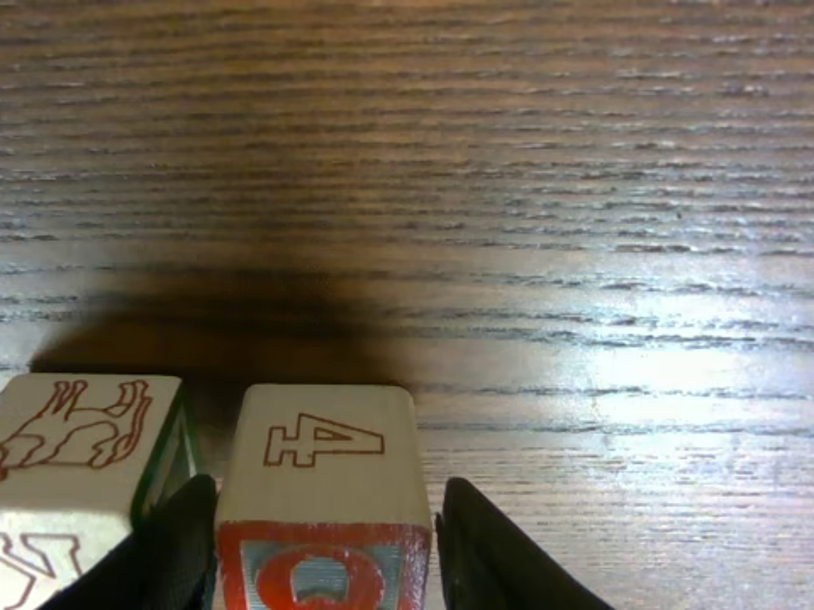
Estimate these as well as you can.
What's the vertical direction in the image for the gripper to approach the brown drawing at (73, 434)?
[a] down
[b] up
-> b
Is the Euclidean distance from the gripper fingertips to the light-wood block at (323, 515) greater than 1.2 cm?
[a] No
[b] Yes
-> b
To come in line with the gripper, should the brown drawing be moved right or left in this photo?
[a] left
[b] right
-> b
